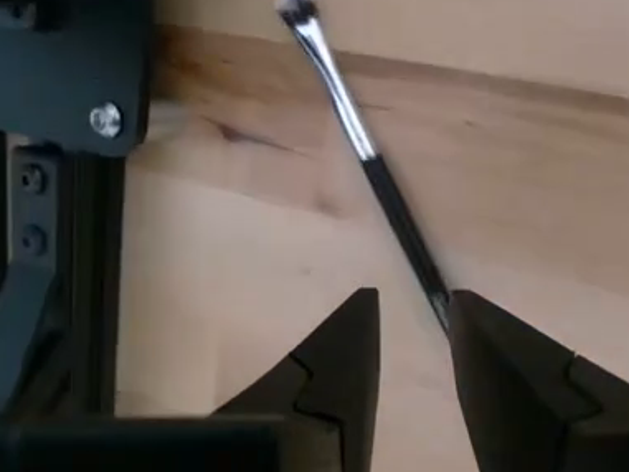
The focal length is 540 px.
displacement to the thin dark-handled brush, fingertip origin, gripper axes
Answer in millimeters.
29 to the left / 60 up / 62 forward

